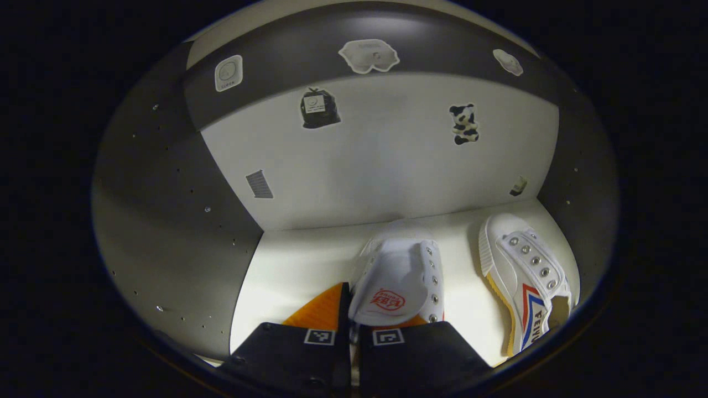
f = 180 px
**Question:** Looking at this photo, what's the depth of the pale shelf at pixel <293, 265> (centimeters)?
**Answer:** About 20.8cm.

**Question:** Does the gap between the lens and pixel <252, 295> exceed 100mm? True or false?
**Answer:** True.

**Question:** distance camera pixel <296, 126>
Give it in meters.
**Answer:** About 0.146m from the camera.

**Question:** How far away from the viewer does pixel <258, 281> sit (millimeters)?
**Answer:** 191mm, roughly.

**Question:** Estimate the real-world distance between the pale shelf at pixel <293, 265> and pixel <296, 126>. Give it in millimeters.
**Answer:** They're about 187mm apart.

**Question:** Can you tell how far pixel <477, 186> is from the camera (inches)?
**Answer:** Roughly 7.3in from the viewpoint.

